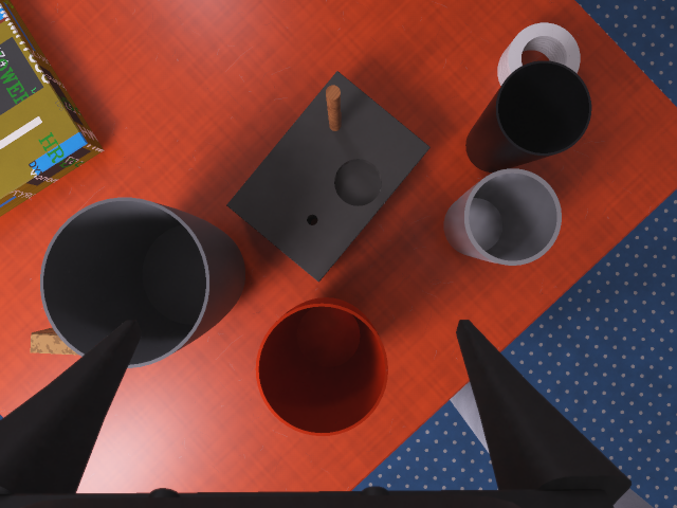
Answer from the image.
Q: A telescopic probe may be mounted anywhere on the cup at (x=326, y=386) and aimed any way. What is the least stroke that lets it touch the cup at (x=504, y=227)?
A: 7.4 cm
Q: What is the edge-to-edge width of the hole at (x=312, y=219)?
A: 0.7 cm
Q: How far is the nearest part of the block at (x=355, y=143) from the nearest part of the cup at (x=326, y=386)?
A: 1.1 cm
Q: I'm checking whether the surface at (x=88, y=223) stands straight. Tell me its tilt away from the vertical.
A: 0°
